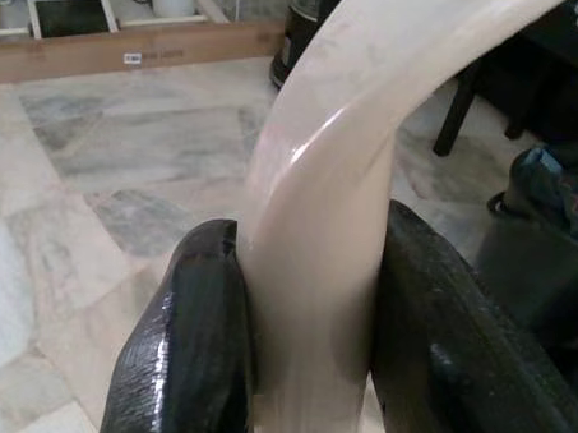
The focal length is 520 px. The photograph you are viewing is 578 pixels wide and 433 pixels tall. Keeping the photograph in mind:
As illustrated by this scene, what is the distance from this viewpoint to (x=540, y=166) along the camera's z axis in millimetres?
908

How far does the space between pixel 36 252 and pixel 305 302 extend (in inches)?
38.57

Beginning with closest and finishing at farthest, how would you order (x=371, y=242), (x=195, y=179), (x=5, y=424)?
1. (x=371, y=242)
2. (x=5, y=424)
3. (x=195, y=179)

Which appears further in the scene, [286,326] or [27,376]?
[27,376]

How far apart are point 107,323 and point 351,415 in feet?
2.716

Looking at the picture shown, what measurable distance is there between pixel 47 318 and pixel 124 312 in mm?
127

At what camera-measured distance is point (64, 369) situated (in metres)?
0.773

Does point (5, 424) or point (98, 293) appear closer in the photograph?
point (5, 424)

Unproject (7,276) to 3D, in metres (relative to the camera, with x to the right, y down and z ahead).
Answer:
(-0.504, 0.106, 0.877)

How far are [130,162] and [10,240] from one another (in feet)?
1.049

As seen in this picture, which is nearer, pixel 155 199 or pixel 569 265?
pixel 569 265

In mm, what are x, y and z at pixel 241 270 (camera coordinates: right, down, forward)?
(-7, 8, 72)

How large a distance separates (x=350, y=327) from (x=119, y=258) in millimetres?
931

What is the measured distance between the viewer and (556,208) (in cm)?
86.6

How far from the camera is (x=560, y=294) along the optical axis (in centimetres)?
86.3

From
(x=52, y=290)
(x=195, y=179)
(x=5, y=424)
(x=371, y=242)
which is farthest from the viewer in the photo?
(x=195, y=179)

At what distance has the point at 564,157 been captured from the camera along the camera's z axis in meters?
0.911

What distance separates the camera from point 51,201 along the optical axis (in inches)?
40.32

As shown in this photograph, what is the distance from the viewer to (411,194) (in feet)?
3.942

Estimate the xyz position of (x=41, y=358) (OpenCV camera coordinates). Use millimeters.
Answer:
(-395, 226, 781)

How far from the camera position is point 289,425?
0.277ft

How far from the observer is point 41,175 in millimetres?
1077

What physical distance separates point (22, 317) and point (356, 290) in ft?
2.945
